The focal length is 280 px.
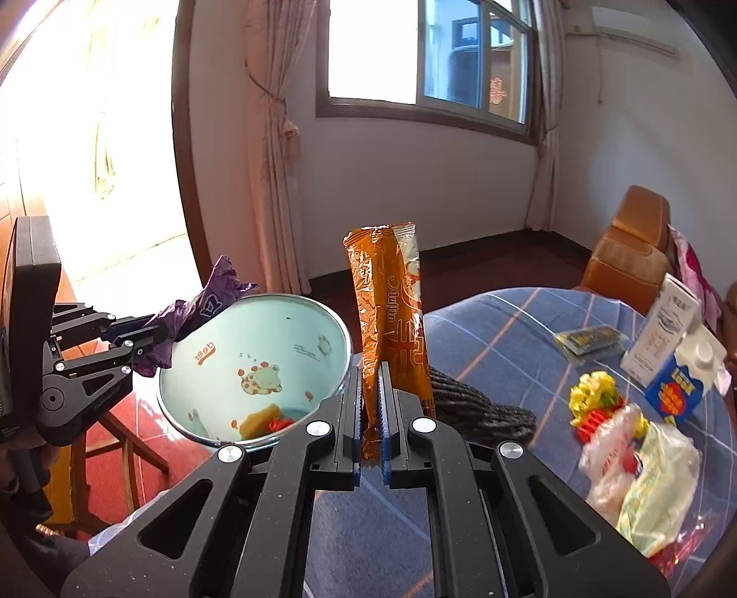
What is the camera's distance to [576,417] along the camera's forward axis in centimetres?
19.4

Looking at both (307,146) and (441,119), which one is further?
(441,119)

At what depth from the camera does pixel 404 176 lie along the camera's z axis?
1.335 meters

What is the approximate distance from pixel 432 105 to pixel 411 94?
0.150 metres

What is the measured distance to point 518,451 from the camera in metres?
0.062

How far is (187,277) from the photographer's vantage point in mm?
1683

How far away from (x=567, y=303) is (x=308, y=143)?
106.8cm

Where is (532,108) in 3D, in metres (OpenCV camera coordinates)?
(1.348, -1.553, 1.583)

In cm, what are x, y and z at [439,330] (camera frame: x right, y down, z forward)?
(7.9, 3.1, 29.3)

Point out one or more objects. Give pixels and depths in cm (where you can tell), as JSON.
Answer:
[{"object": "table", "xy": [507, 331], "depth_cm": 29.1}, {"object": "window", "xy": [433, 55]}]

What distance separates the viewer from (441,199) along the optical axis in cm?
153.7

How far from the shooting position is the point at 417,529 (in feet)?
0.435

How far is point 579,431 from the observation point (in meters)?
0.180

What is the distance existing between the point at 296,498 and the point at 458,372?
22.0 cm

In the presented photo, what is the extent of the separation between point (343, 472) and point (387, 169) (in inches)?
54.49

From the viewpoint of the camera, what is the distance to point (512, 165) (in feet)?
5.608

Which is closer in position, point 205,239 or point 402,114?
point 205,239
